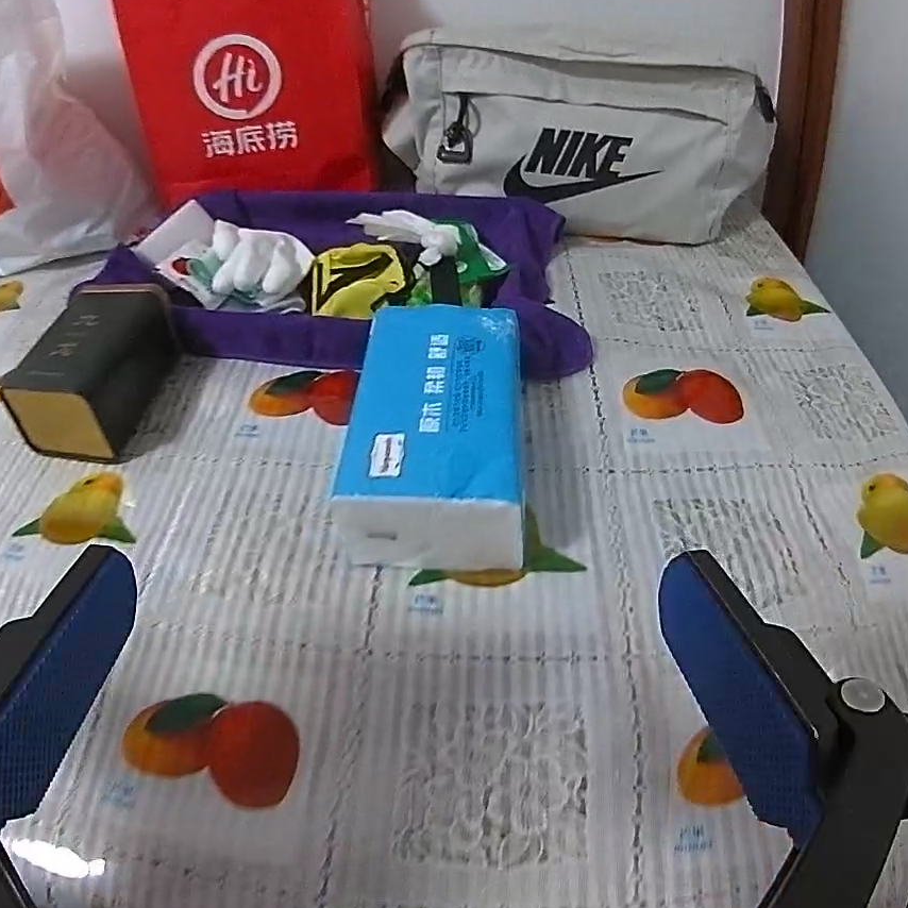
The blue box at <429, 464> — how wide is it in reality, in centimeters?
~8.5 cm
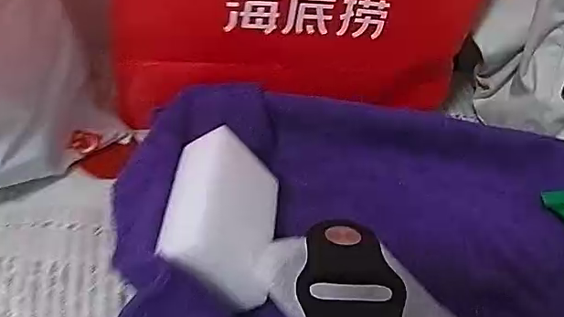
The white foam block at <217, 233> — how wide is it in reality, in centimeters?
~5.4 cm
